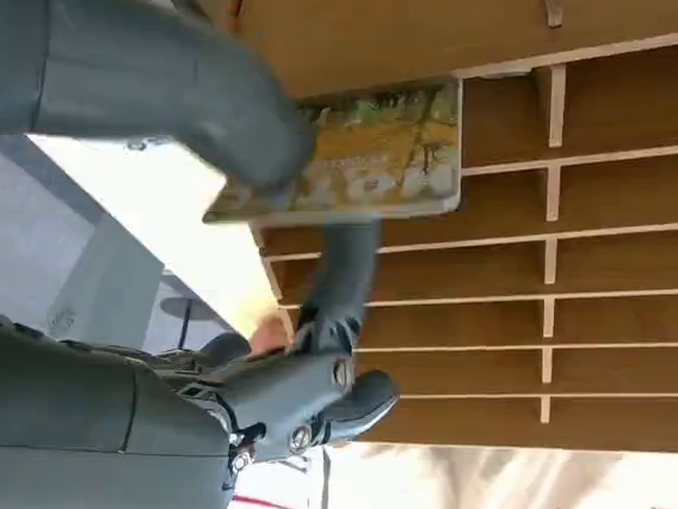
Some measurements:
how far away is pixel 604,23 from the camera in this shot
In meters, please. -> Estimated at 0.135 m.
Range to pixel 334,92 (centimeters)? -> That's 14.7 cm.
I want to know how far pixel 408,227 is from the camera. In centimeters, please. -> 17.9 cm or so.
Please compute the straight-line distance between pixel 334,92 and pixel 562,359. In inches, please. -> Just about 5.6 in.
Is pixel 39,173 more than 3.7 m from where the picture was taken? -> no
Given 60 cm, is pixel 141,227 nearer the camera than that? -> yes
